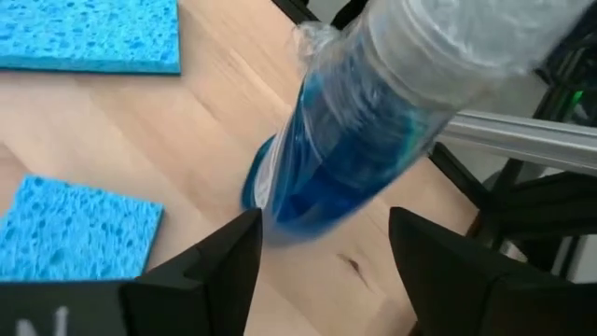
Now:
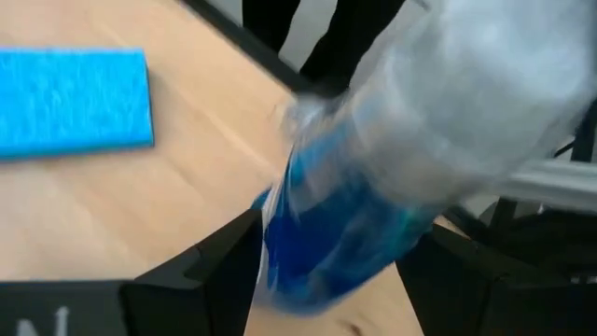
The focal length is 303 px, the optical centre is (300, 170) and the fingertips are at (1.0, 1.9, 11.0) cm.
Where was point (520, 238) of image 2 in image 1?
[519, 201]
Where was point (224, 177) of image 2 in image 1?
[242, 113]
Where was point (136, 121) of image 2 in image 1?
[166, 51]
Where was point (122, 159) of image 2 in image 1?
[151, 85]
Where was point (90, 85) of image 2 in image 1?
[124, 9]
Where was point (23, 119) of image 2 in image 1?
[62, 33]
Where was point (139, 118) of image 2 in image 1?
[168, 48]
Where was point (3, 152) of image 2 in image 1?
[43, 63]
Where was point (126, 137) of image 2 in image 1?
[156, 65]
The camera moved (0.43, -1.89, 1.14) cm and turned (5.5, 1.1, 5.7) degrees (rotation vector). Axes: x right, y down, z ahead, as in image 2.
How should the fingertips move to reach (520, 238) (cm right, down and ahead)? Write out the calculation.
Same point in image 1: (519, 201)
Lens distortion: small
Corrected for the turn = (519, 201) rotated by (-5.5, -1.1, -5.7) degrees = (516, 208)
Shift in y = 208 − 238 = -30 px
Pixels from centre = 208 − 170 = 38 px
Depth = (focal length × move down − pixels from centre × move ahead) / shift = (303 × (-1.89) − 38 × 1.14) / (-30) = (-572.67 − 43.32) / (-30) = -615.99 / (-30) = 20.5 cm
Right of the camera ≈ 15.1 cm
Down from the camera ≈ 4.6 cm
From the fingertips = (right, down, depth) − fingertips = (15.1, 4.6, 20.5) − (1.0, 1.9, 11.0) = (14.1, 2.7, 9.5) cm
Is that point where the fingertips would close? no
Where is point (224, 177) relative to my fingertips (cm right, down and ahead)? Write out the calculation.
Same point in image 1: (242, 113)
Lens distortion: small
Corrected for the turn = (242, 113) rotated by (-5.5, -1.1, -5.7) degrees = (233, 149)
Shift in y = 149 − 177 = -28 px
Pixels from centre = 149 − 170 = -21 px
Depth = (focal length × move down − pixels from centre × move ahead) / shift = (303 × (-1.89) − (-21) × 1.14) / (-28) = (-572.67 − (-23.94)) / (-28) = -548.73 / (-28) = 19.6 cm
Right of the camera = (x − centre x) × depth / focal length = (224 − 300) × 19.6 / 303 = -4.9 cm
Down from the camera = (y − centre y) × depth / focal length = (177 − 170) × 19.6 / 303 = 0.5 cm
From the fingertips = (right, down, depth) − fingertips = (-4.9, 0.5, 19.6) − (1.0, 1.9, 11.0) = (-5.9, -1.4, 8.6) cm
Is that point where the fingertips would close? no
